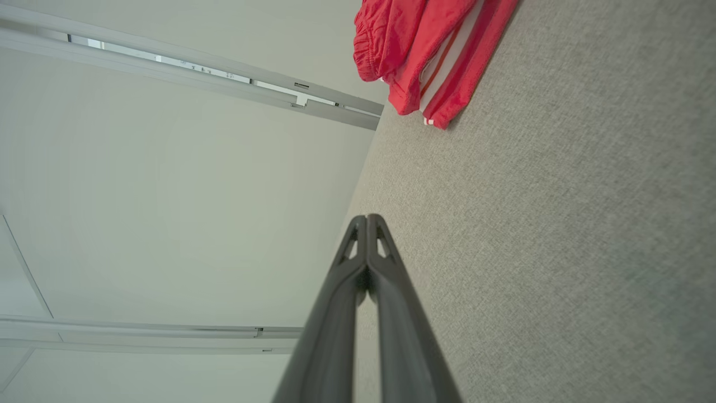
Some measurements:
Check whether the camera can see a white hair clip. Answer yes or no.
No
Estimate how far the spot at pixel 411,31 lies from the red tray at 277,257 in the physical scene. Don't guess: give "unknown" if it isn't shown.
unknown
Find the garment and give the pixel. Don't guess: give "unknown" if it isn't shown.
419,51
